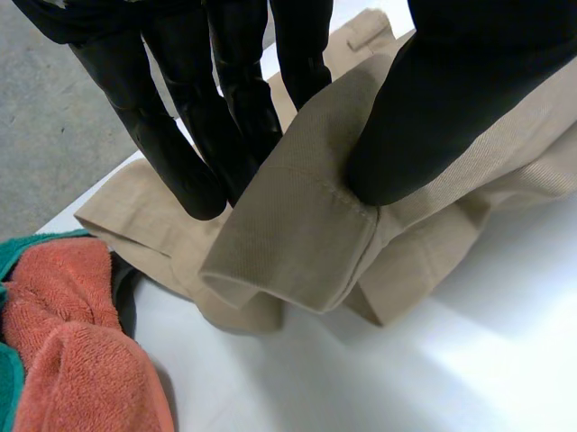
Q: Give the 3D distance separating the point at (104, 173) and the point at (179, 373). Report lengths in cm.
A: Around 49.8 centimetres, point to point.
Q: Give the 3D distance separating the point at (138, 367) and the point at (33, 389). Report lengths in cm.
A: Around 5.6 centimetres, point to point.
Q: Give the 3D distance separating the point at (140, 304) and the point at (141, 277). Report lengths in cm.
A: Around 3.1 centimetres, point to point.
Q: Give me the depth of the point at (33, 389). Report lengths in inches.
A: Looks like 8.0 inches.
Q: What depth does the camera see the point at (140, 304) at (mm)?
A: Depth: 330 millimetres.
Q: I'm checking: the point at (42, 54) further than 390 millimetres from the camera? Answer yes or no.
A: Yes
